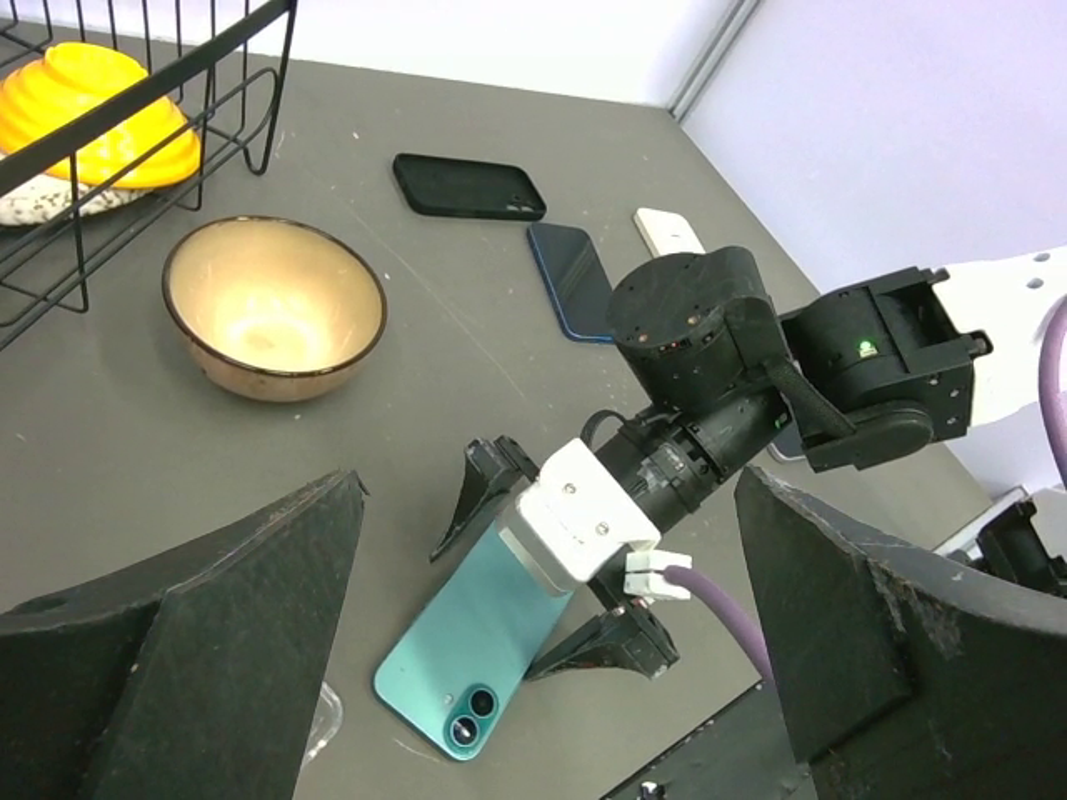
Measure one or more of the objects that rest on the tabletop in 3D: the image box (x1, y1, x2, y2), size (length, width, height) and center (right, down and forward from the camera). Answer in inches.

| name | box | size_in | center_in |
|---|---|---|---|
| beige bowl | [163, 217, 387, 402] | [5.1, 4.9, 2.6] | [-6.6, -1.9, 16.5] |

